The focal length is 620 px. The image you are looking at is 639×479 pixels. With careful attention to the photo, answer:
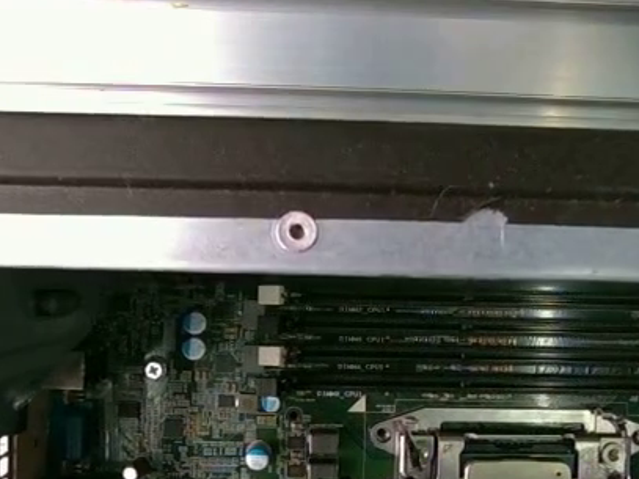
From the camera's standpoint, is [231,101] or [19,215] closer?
[19,215]

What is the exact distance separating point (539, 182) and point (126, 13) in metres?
0.221

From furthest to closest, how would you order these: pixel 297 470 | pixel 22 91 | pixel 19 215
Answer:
pixel 22 91
pixel 297 470
pixel 19 215

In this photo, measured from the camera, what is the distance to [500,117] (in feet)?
0.838

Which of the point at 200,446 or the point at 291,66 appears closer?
the point at 200,446

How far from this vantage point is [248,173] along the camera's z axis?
0.074 metres

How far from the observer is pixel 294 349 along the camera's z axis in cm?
21.8

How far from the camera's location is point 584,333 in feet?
0.734

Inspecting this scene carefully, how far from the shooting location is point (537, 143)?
7.5 centimetres

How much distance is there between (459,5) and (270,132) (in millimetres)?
208

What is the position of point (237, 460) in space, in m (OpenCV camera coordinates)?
(-0.029, 0.079, 0.218)

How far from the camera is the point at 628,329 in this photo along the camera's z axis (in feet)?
0.734

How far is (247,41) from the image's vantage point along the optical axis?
252 mm

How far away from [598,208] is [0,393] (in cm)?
12.8

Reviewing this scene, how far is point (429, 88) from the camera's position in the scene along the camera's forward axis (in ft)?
0.827

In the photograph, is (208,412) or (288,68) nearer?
(208,412)

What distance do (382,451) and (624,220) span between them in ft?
0.537

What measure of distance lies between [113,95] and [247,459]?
0.498 ft

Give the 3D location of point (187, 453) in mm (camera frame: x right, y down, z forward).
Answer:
(-47, 76, 217)

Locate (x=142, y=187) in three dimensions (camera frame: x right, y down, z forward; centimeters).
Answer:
(-2.1, -0.6, 7.4)

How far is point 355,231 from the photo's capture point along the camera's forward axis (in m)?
0.076

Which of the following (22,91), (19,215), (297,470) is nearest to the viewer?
(19,215)
